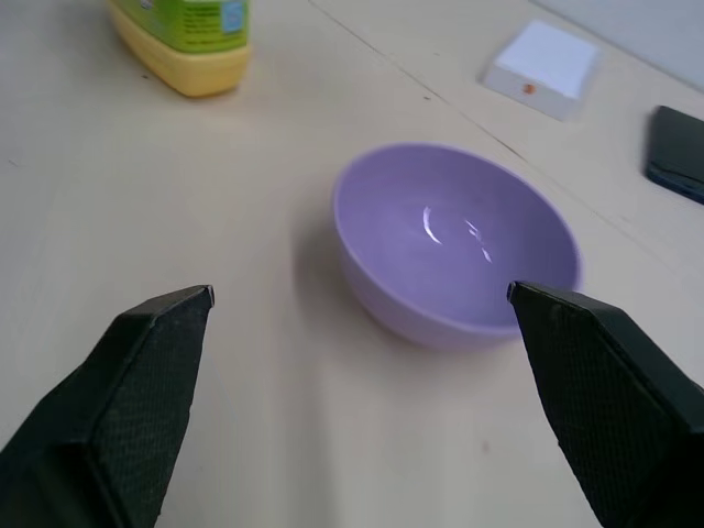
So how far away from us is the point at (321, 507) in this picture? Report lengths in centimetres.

16.8

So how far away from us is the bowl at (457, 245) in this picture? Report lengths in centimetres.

26.1

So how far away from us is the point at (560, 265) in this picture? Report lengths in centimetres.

22.0

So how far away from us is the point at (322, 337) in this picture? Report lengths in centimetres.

21.7

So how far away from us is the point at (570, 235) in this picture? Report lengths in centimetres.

22.3

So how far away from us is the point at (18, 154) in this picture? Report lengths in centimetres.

26.0

